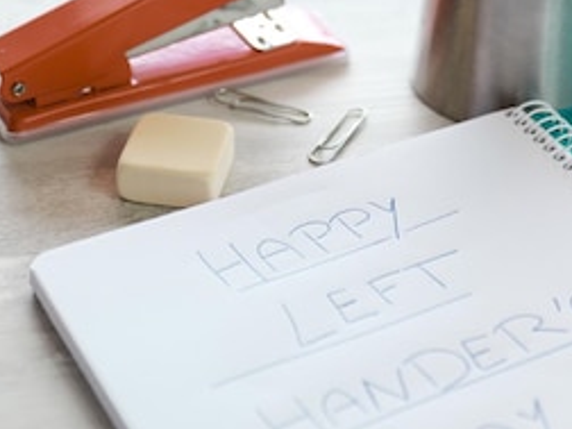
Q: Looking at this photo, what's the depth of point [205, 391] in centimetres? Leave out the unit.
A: 75.5
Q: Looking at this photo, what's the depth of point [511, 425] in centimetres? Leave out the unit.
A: 74.5
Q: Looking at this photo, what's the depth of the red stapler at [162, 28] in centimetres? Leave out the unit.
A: 90.2
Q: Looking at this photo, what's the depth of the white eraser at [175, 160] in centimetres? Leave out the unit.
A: 84.7
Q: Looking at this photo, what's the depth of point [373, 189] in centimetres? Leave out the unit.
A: 84.3
